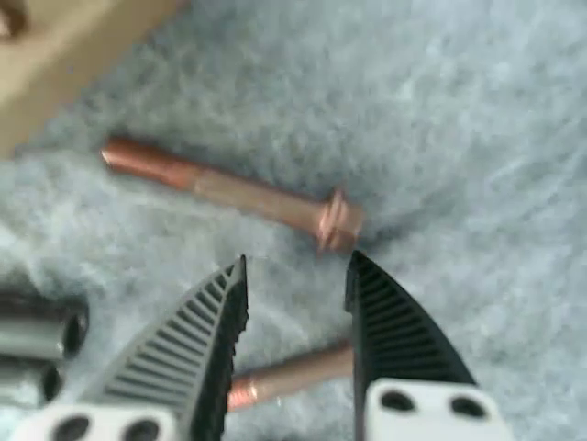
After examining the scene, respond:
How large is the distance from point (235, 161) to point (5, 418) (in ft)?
0.441

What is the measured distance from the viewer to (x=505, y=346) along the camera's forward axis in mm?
136

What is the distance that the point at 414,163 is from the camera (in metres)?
0.129

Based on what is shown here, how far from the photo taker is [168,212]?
0.446 feet

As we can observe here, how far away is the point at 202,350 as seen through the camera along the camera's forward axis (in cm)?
9.2

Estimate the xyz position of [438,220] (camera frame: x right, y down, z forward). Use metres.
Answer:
(0.046, -0.001, 0.131)

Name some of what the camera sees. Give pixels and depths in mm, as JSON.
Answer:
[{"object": "copper bolt", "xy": [230, 190], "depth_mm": 129}]

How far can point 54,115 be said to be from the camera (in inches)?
5.26

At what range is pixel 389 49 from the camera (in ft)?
0.401

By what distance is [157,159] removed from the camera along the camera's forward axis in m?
0.129

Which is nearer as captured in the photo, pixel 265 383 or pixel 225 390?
pixel 225 390

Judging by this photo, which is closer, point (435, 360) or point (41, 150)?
point (435, 360)

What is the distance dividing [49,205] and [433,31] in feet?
0.435

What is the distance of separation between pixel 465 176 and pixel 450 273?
31 millimetres

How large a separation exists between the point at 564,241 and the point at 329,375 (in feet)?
0.281

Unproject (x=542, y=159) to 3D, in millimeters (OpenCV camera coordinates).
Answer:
(75, -19, 125)

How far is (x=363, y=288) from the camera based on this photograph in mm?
113
